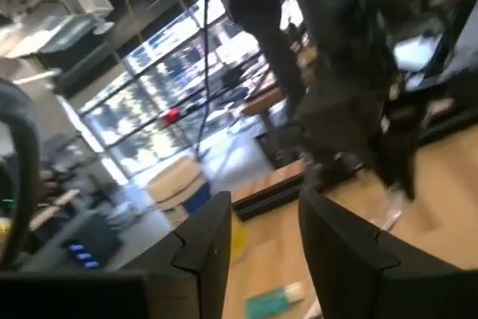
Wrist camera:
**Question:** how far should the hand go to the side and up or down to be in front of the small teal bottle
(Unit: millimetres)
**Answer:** right by 34 and down by 310

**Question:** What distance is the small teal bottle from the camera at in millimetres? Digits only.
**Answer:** 450

